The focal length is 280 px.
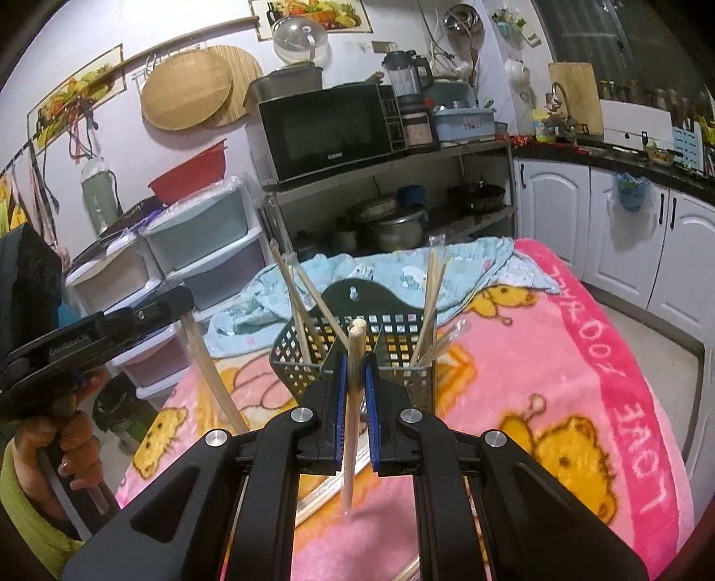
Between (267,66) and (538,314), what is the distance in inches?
50.11

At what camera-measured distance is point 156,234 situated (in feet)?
2.073

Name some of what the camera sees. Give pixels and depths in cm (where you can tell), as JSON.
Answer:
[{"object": "pale stick", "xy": [210, 371], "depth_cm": 17.1}, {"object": "dark worktop", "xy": [625, 157]}, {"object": "basket", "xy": [393, 353], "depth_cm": 33.0}, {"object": "blanket", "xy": [558, 380], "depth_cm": 26.8}, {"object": "crumpled pale-blue cloth", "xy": [401, 273], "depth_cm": 54.0}, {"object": "microwave", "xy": [330, 130], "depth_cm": 71.8}]

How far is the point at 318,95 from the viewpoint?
2.146 ft

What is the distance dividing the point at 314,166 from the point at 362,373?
76.5 centimetres

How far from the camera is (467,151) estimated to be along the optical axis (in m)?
0.956

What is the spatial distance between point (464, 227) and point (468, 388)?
0.971 m

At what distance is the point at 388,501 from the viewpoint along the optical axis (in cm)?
22.0

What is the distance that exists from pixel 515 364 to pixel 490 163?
132.2 cm

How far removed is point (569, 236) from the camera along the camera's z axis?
1023 mm

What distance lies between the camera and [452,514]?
4.2 cm

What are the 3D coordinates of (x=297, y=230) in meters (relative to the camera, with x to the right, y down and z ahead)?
(-0.247, -0.272, 1.142)

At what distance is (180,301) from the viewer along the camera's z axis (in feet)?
0.508

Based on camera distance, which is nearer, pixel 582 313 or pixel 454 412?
pixel 454 412

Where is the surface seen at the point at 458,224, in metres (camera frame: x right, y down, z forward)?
(0.474, -0.318, 1.165)

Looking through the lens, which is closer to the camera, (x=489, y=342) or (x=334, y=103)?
(x=489, y=342)

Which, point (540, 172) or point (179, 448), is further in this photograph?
point (540, 172)

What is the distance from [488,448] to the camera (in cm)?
6.2
